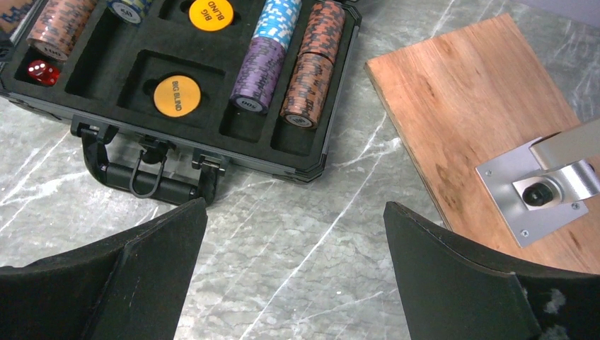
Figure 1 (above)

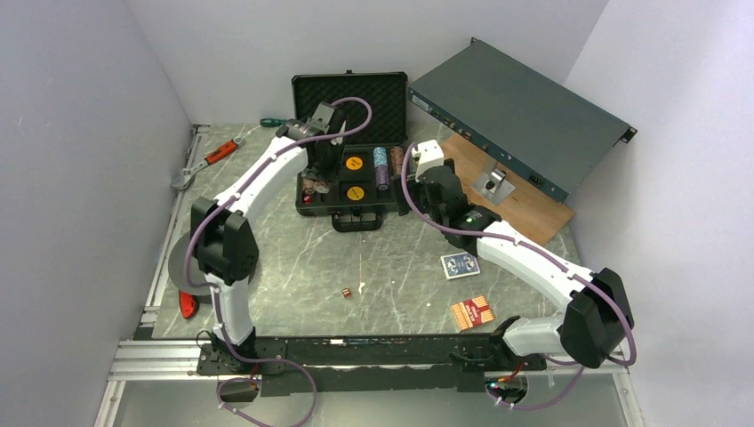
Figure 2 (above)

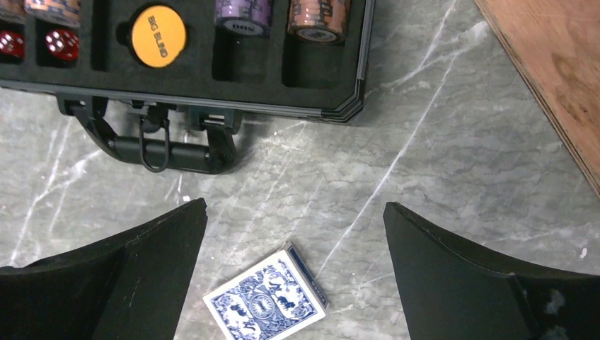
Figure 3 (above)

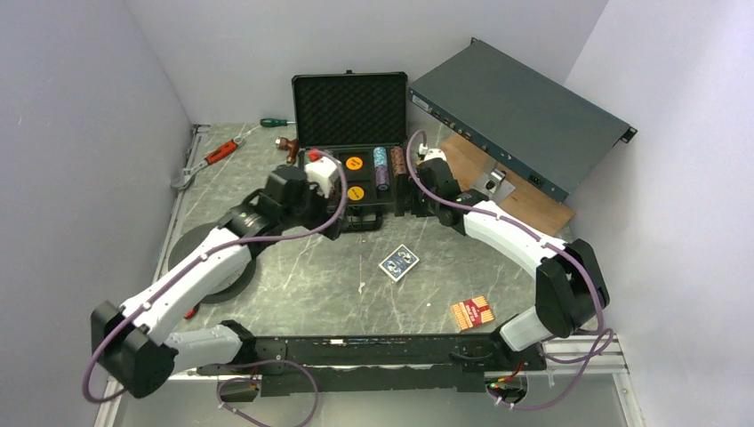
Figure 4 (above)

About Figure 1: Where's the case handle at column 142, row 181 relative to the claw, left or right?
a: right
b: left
b
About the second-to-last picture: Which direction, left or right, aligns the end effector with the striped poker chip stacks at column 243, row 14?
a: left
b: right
a
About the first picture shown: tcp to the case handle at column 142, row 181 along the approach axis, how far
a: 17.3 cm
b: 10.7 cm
b
